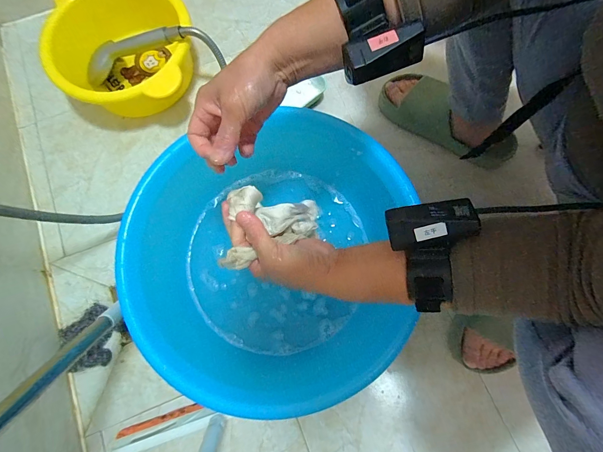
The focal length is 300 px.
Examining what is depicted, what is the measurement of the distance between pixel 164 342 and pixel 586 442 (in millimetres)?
407

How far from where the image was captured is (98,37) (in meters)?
0.60

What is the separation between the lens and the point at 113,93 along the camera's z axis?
51.7 cm

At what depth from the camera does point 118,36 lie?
2.051 feet

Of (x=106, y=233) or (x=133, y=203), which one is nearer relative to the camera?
(x=133, y=203)

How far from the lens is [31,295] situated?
49.9 centimetres

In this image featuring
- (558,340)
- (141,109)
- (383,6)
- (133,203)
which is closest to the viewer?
(558,340)

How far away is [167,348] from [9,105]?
0.66 meters

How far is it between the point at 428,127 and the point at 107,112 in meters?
0.63

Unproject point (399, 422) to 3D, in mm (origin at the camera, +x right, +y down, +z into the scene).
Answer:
(155, 312, 476)

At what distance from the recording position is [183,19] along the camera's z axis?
67.4 centimetres

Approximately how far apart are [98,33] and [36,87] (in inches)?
7.87

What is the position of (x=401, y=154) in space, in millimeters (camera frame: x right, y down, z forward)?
(199, -141, 600)

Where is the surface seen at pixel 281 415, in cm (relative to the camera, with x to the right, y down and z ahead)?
(-2.3, 22.4, 35.4)

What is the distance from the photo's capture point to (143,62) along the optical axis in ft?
2.14

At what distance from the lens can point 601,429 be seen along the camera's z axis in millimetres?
179

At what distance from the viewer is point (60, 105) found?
24.98 inches

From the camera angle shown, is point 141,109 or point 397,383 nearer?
point 397,383

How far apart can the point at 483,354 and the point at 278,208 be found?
0.40 metres

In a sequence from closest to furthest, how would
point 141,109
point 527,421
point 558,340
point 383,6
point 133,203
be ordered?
1. point 558,340
2. point 383,6
3. point 133,203
4. point 527,421
5. point 141,109

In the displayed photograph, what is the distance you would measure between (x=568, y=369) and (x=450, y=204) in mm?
136

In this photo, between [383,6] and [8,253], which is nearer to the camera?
[383,6]

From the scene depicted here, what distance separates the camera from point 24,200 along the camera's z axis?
0.57 m
